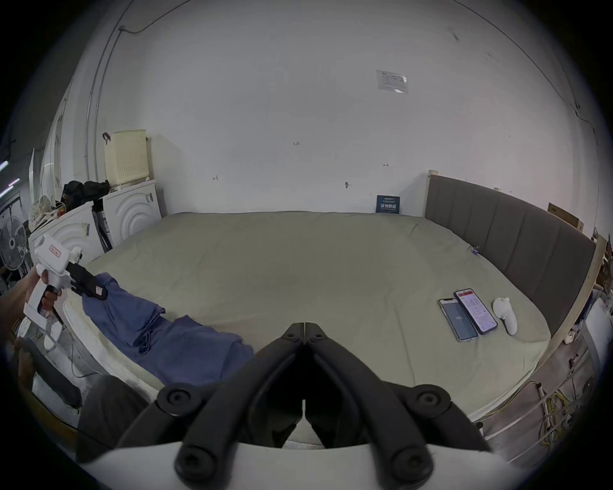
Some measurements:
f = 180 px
Camera distance of the point at [355, 211]?
A) 214 cm B) 124 cm
B)
quick q: the point at [290, 151] under 180 cm from the cam?
A) No B) Yes
B)
Is the distance from the camera to the point at [249, 334] greater than the distance to the point at [410, 280]?
A) No B) Yes
A)
How far is the point at [425, 144] from me, looking through this camera?
A) 97 cm B) 173 cm
A)
Does the point at [416, 157] lie beyond 200 cm of the camera?
A) No B) Yes
A)
